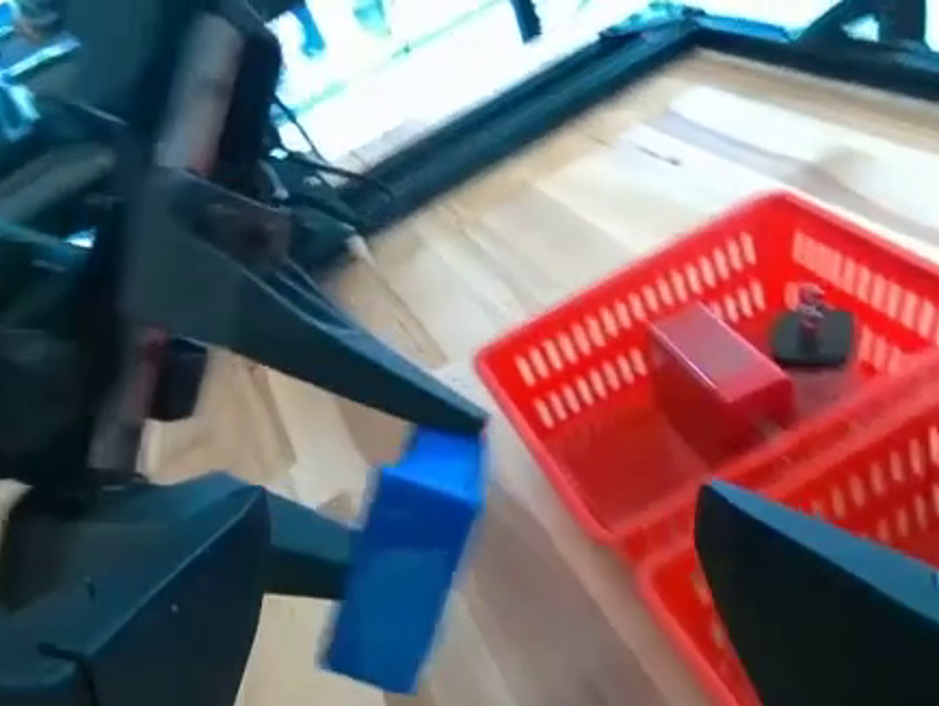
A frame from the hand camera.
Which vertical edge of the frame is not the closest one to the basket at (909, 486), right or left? left
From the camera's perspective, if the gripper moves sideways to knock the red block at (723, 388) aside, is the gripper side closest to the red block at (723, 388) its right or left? right
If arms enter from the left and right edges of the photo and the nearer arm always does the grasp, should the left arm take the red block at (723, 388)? no
